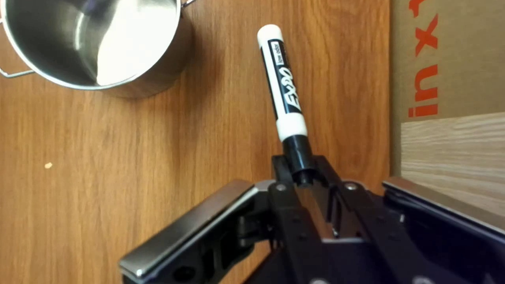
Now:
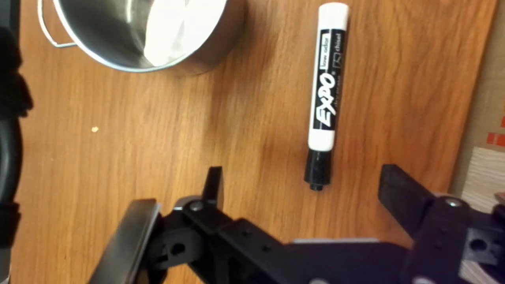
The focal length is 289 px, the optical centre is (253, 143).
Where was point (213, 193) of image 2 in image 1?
on the gripper
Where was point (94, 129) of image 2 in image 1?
[47, 165]
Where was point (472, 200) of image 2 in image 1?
[409, 167]
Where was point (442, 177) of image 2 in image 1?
[383, 153]
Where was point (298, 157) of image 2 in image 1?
[259, 157]
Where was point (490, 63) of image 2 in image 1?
[396, 55]
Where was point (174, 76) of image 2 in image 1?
[131, 99]
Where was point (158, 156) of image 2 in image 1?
[122, 181]
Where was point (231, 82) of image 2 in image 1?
[188, 98]
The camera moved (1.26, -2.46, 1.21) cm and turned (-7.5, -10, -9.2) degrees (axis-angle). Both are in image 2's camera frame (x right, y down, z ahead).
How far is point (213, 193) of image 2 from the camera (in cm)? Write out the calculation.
Same point in image 1: it moves with the camera, so can't triangulate
Depth by eye ≈ 12.6 cm
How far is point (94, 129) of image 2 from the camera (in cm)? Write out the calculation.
Same point in image 1: (47, 165)
Lens distortion: small
With the camera's turn undone = (47, 165) rotated by (7.5, 10, 9.2) degrees = (116, 101)
Parallax in y = 101 - 129 = -28 px
Pixels from centre = 101 - 143 = -42 px
Depth = (focal length · move down - pixels from centre · move ahead) / parallax = (289 · (-2.46) - (-42) · 1.21) / (-28) = (-710.94 - (-50.82)) / (-28) = -660.12 / (-28) = 23.6 cm
